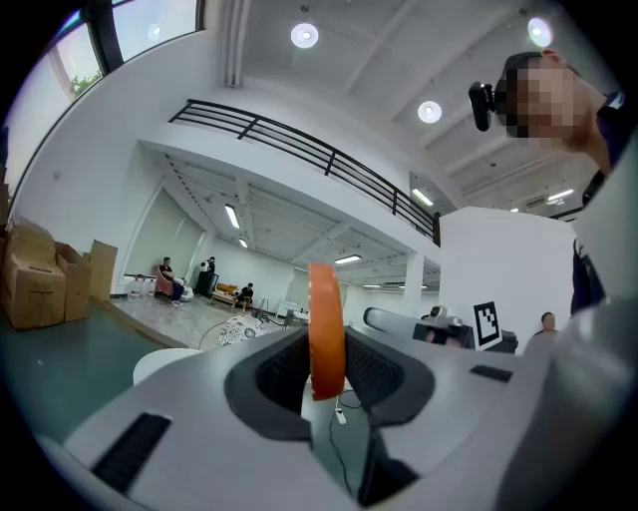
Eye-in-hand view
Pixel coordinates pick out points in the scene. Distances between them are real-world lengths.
How long would a straight line from pixel column 342, row 176 to pixel column 188, row 296 be?
Answer:
5.21 m.
Tell me the distance from the viewpoint to pixel column 342, row 176.
Answer:
2.48 m.
What's the camera's distance to pixel column 276, row 200?
Answer:
2.70 m.
Tell me the distance between pixel column 412, row 162 and pixel column 217, row 225.
Answer:
6.80 m.
Between pixel column 185, row 292 and pixel column 217, row 225, what's closest to the camera?
Answer:
Pixel column 185, row 292.
What's the front-to-back distance from pixel column 412, row 162 to pixel column 238, row 237, relative to the camera?
Answer:
2.18 m.
What's the distance between pixel column 185, row 292 and pixel column 238, row 237?
Answer:
2.83 m.
i need the depth for pixel column 188, row 296
Answer:
3.57 m.
